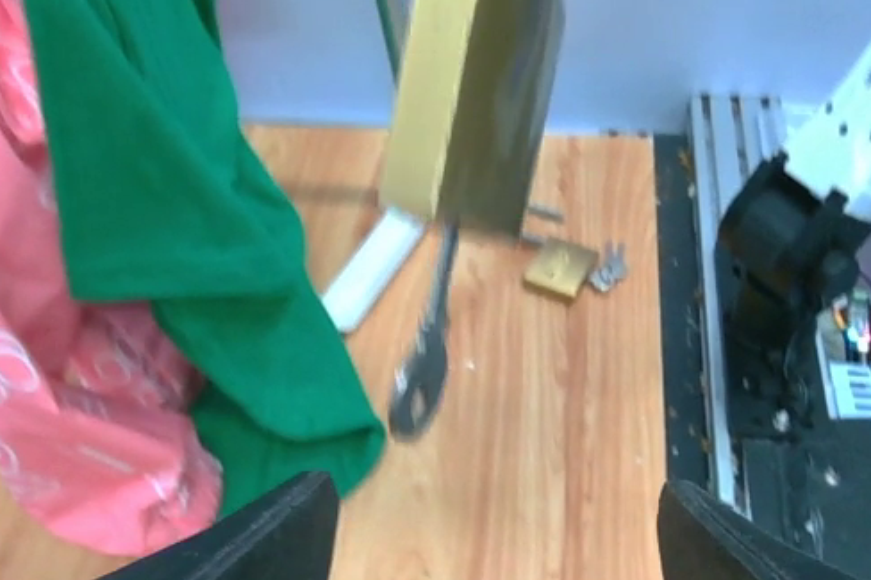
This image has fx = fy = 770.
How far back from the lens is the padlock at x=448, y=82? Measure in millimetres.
98 mm
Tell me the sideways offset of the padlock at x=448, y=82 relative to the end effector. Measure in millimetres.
4 mm to the left
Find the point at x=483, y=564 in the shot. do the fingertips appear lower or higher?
higher
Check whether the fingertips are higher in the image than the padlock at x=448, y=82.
no
